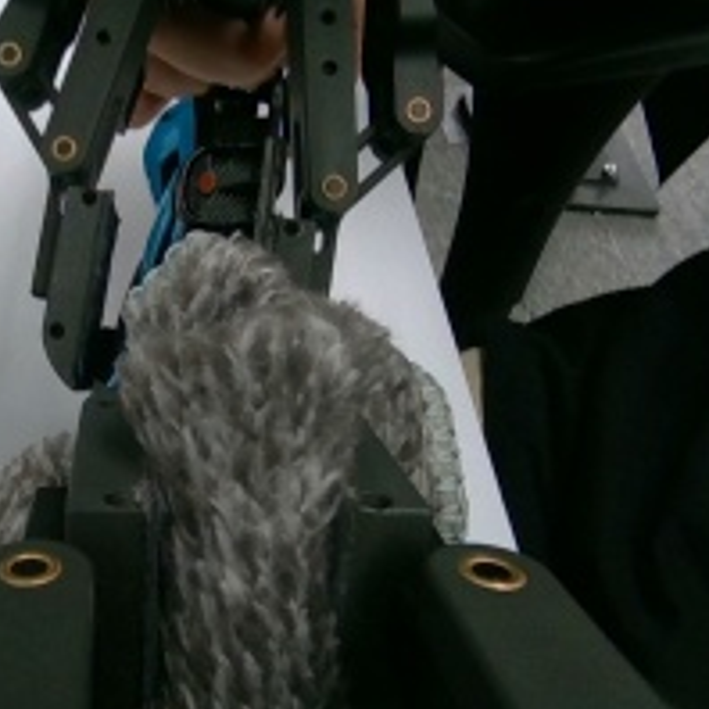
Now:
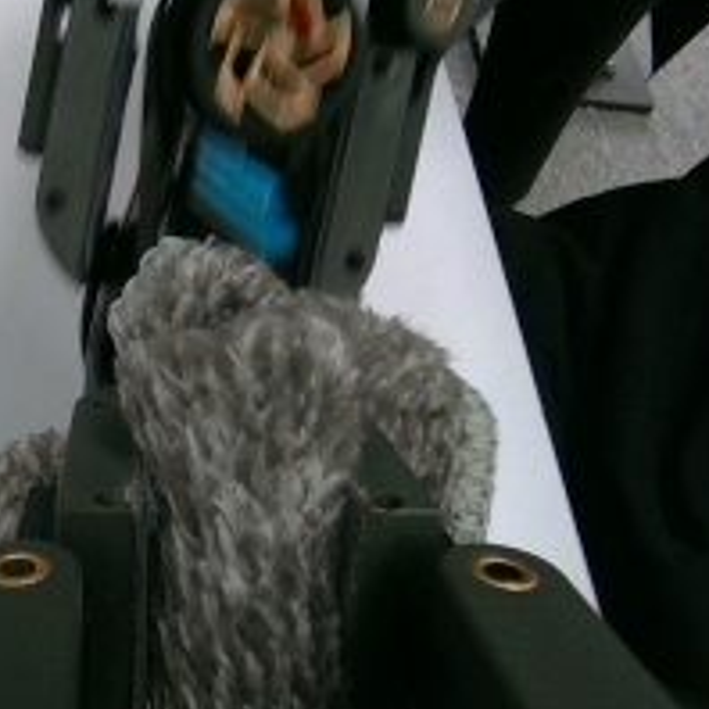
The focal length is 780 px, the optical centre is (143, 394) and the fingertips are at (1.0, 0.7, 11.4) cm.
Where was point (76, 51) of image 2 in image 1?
[70, 225]
